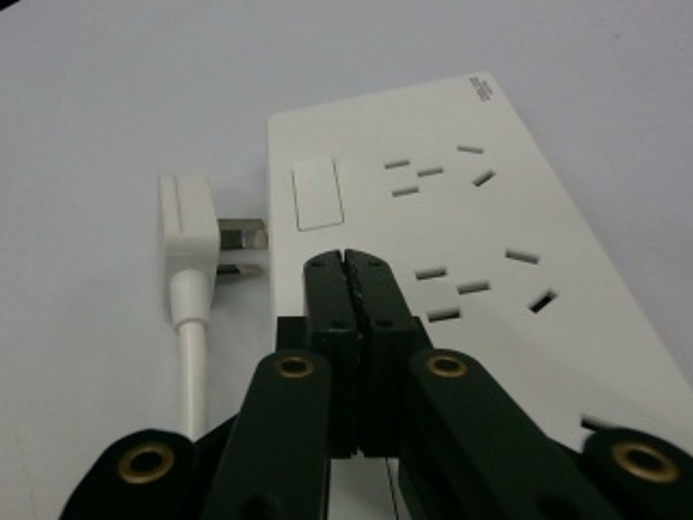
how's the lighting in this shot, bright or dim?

Somewhat dim and flat

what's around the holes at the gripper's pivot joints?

Brass-coloured rings

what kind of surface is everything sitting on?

A plain, pale, greyish-white surface

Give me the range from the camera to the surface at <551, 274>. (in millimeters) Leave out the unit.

120

